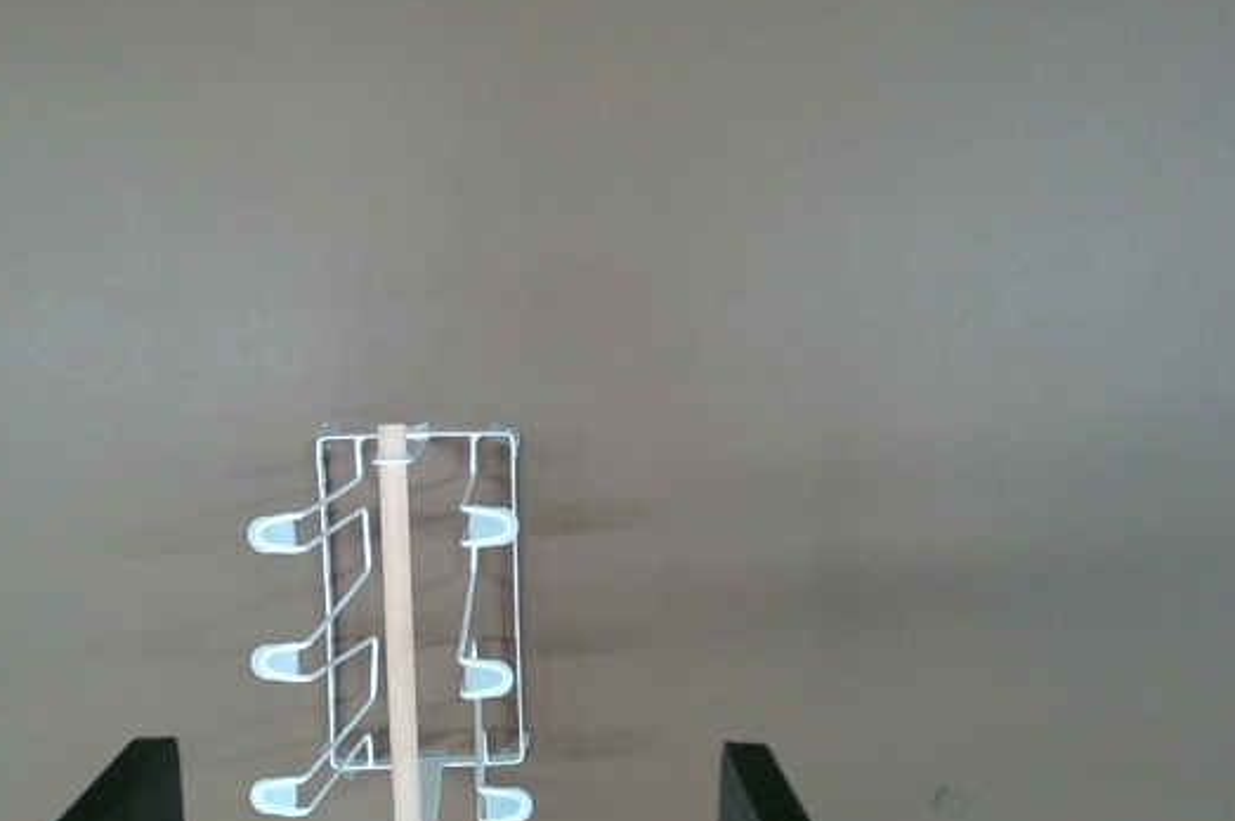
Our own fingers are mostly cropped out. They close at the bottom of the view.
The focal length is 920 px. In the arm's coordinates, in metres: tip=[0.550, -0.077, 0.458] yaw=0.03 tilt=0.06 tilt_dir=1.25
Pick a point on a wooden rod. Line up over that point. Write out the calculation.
Wooden rod: pixel (393, 435)
Going straight down, the gripper lands at: (480, 523)
Gap right in the picture ≈ -0.039 m
Gap up in the picture ≈ 0.063 m
Picture right, in the arm's axes = (cos(yaw), sin(yaw)) = (cos(0.03), sin(0.03)) = (1.000, 0.030)
Picture up, in the arm's axes = (-sin(yaw), cos(yaw)) = (-0.030, 1.000)
Move = gap right · picture right + gap up · picture up = -0.039 · (1.000, 0.030) + 0.063 · (-0.030, 1.000) = (-0.041, 0.062) m
Goal = tip + move = (0.550, -0.077) + (-0.041, 0.062) = (0.509, -0.015) m
Distance to move = √((-0.041)² + 0.062²) = 0.074 m
Lined up already (within 0.02 m)? 0.074 ≥ 0.02, so no
